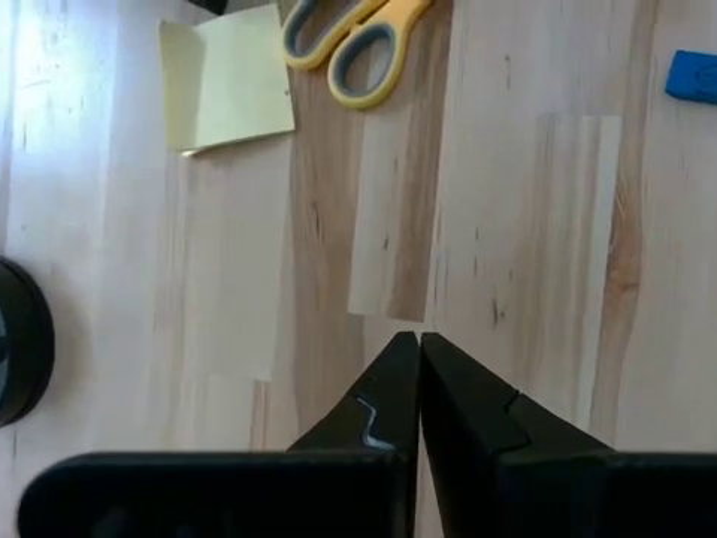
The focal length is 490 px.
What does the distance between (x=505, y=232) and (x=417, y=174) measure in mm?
56

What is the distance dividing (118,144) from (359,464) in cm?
34.3

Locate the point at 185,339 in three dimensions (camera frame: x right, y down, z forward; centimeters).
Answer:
(-10.8, 4.5, 30.9)

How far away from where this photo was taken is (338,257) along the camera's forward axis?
27.4 centimetres

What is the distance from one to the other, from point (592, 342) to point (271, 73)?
0.23 metres

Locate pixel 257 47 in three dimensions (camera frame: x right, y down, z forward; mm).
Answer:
(-59, -130, 287)

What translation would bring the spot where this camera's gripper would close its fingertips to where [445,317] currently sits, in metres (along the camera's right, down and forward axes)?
(0.031, 0.006, 0.146)

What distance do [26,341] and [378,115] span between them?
0.897 feet

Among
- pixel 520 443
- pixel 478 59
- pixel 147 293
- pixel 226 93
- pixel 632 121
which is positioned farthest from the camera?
pixel 147 293

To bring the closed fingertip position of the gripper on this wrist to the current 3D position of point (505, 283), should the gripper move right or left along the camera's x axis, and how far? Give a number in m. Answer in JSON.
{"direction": "right", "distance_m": 0.060}

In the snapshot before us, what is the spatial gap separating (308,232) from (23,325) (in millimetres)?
207

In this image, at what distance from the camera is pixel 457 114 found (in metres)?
0.25

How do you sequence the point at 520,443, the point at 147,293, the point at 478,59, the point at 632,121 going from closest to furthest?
the point at 520,443
the point at 632,121
the point at 478,59
the point at 147,293

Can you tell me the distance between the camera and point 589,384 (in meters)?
0.23

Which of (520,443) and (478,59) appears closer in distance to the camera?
(520,443)

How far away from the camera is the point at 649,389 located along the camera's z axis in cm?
22.2

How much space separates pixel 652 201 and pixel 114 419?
13.62 inches

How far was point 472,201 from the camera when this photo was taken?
0.25 m

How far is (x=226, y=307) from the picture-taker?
299mm

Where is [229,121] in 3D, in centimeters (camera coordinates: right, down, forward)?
(-7.6, -8.7, 29.0)

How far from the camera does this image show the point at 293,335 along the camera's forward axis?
284 mm

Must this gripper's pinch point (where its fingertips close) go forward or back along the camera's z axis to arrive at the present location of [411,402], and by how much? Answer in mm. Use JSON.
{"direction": "back", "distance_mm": 37}

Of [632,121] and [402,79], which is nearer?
[632,121]

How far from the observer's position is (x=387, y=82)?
10.18 inches

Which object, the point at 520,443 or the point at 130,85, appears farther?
the point at 130,85

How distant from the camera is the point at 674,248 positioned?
0.22 metres

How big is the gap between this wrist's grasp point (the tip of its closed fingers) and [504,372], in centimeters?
15.2
